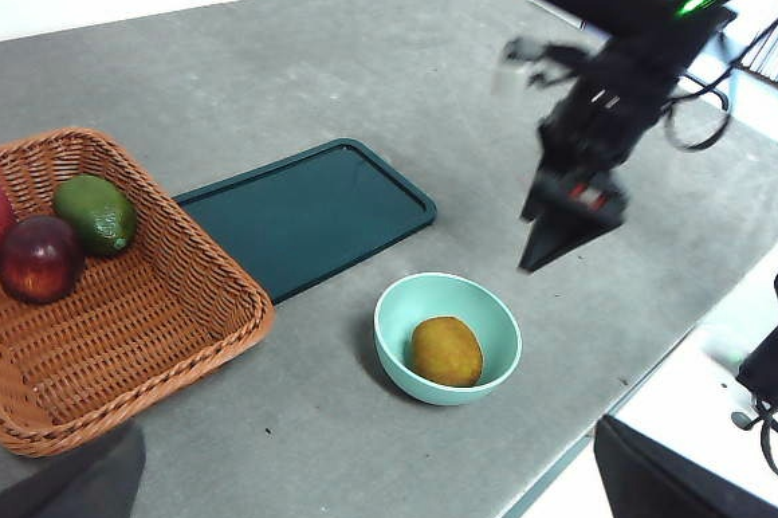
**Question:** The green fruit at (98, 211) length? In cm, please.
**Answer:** 7.4 centimetres

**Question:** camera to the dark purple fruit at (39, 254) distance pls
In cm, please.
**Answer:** 45.2 centimetres

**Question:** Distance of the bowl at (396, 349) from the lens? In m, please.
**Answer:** 0.514 metres

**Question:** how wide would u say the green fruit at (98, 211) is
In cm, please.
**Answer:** 4.7 centimetres

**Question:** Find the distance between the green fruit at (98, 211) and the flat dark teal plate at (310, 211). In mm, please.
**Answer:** 208 millimetres

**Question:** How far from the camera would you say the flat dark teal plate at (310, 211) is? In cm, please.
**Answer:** 63.0 centimetres

